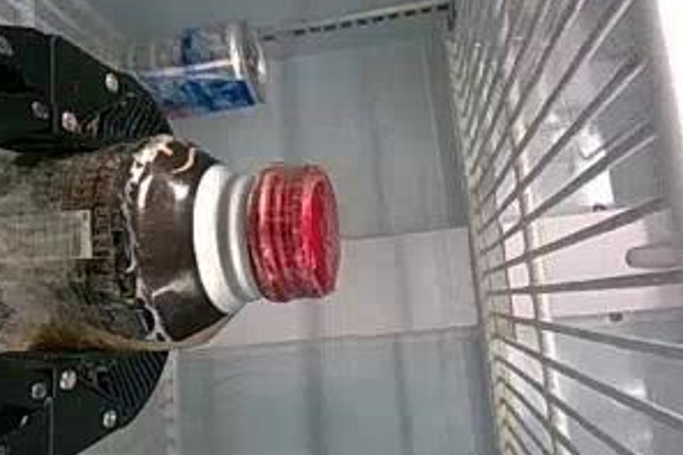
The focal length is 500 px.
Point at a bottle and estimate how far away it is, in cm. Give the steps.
Pixel: (104, 250)
Edges: (127, 144), (130, 350)
Size in pixels = √((130 − 127)² + (350 − 144)²) = 206 px
Physical size ≈ 5.6 cm
Depth = focal length × physical size / size in pixels = 500 × 5.6 / 206 = 13.6 cm
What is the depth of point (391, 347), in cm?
44.3
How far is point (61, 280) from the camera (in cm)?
12.9
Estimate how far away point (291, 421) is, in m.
0.450
